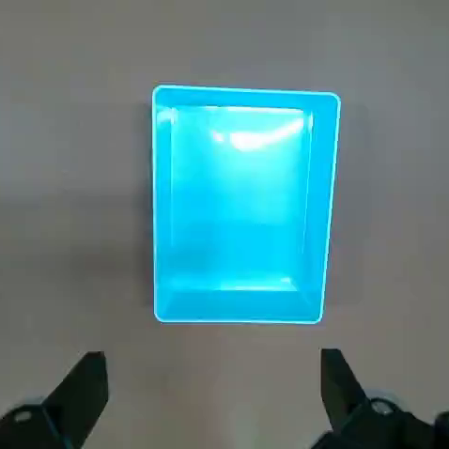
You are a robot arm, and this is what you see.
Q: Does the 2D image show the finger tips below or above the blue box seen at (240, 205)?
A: below
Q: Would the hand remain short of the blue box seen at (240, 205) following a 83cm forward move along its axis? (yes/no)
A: no
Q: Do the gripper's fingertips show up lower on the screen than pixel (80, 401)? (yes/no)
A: no
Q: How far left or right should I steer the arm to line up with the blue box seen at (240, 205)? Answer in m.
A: right 0.013
